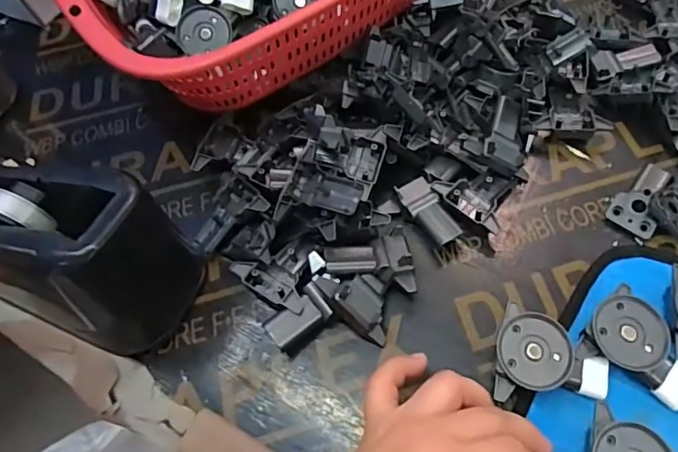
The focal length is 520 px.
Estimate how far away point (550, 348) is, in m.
0.297
